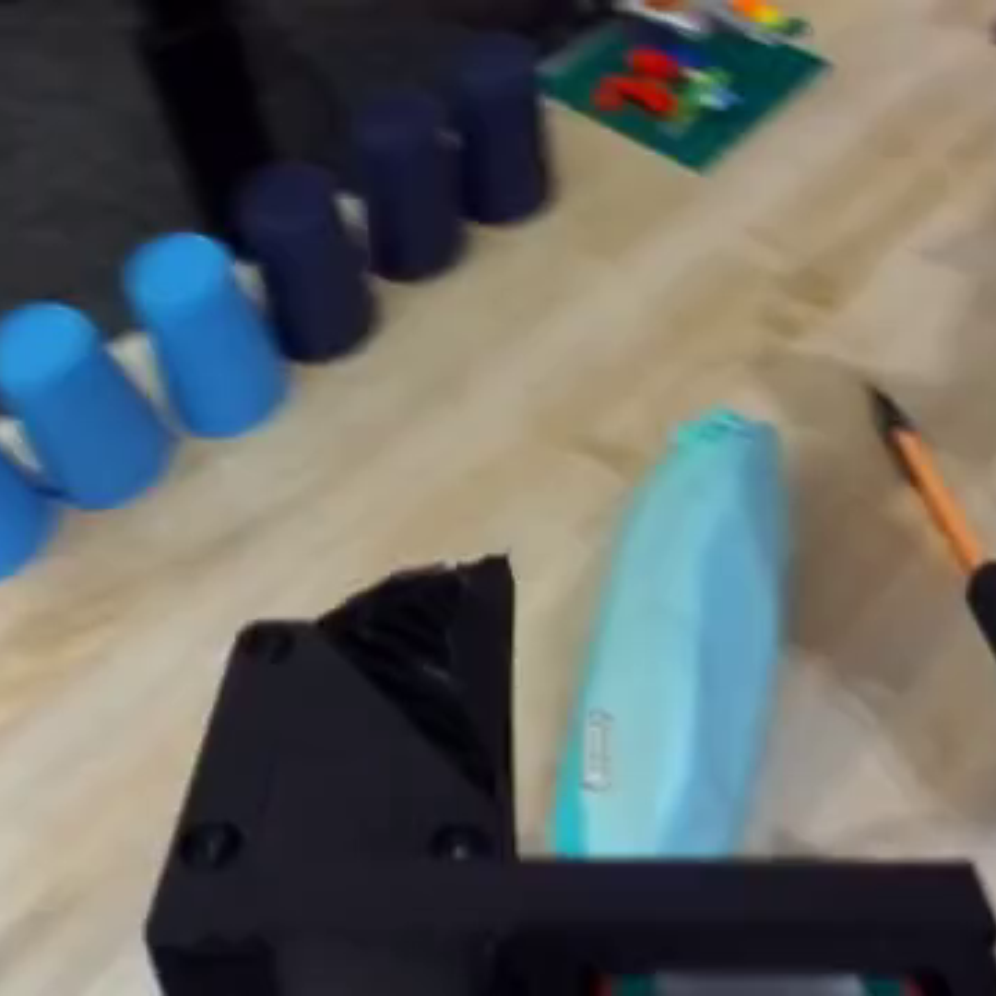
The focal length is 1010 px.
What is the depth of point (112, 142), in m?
0.59
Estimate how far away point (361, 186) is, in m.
0.62
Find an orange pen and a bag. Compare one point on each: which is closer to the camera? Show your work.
Orange pen: pixel (928, 485), depth ≈ 55.1 cm
Bag: pixel (681, 637), depth ≈ 41.5 cm
Comparison: 41.5 < 55.1
Answer: bag
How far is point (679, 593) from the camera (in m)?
0.43
